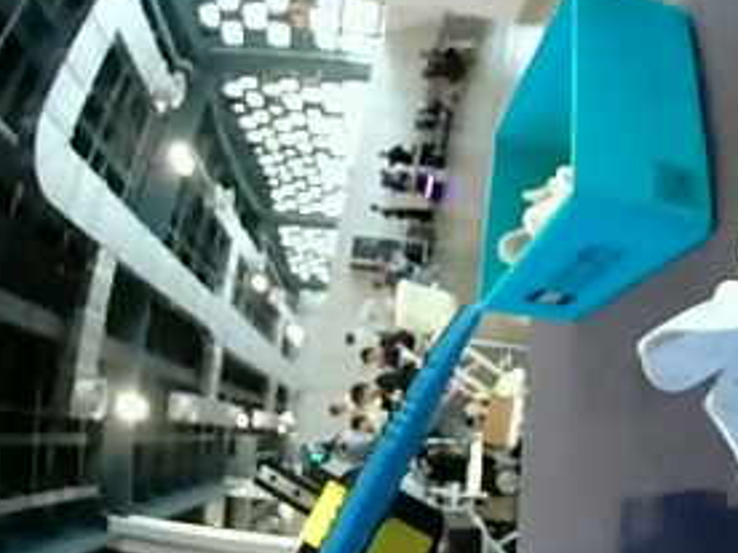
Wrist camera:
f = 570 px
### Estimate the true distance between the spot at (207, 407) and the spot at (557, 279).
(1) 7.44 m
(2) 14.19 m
(1) 7.44 m

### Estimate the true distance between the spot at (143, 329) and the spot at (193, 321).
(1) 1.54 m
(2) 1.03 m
(2) 1.03 m

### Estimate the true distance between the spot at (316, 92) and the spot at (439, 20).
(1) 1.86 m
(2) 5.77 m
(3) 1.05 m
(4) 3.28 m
(1) 1.86 m

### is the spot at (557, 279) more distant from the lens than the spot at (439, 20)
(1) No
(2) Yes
(1) No

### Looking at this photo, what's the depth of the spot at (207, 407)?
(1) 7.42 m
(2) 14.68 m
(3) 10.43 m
(1) 7.42 m

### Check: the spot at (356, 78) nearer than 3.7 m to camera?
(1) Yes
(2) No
(2) No

